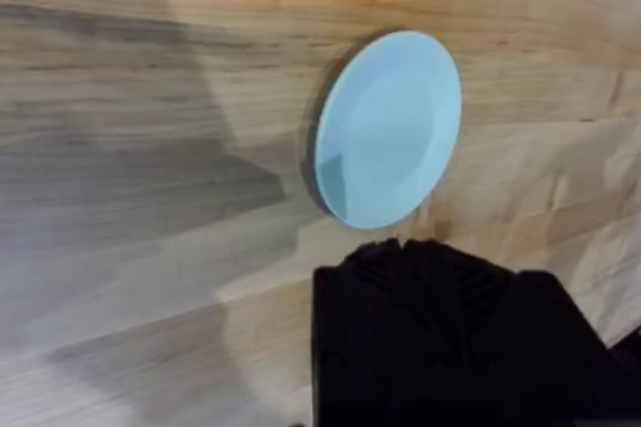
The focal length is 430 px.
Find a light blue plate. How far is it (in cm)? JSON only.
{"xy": [392, 110], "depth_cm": 24.7}
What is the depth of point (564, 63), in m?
0.34
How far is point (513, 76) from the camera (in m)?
0.31
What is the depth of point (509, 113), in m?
0.33
